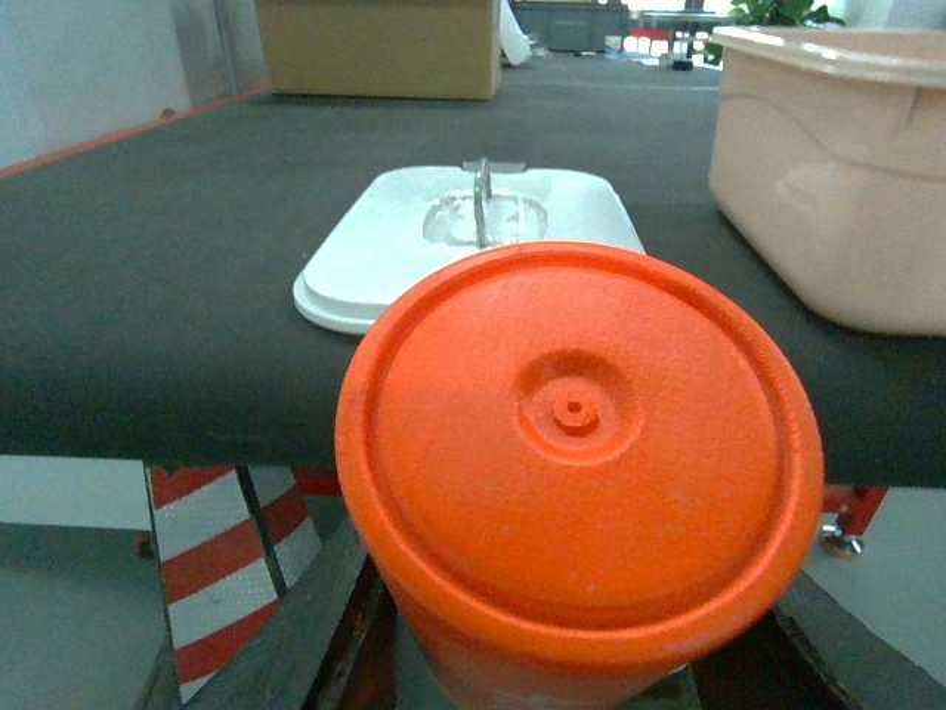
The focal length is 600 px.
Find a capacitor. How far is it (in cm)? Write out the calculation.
Pixel: (577, 474)
Endpoints: (472, 256), (689, 664)
Apparent size = √((689 − 472)² + (664 − 256)²) = 462 px
Real size ≈ 4.7 cm
Depth = focal length × real size ÷ apparent size = 600 × 4.7 ÷ 462 = 6.1 cm
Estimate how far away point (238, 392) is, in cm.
34.0
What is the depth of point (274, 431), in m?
0.34
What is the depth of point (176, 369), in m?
0.34
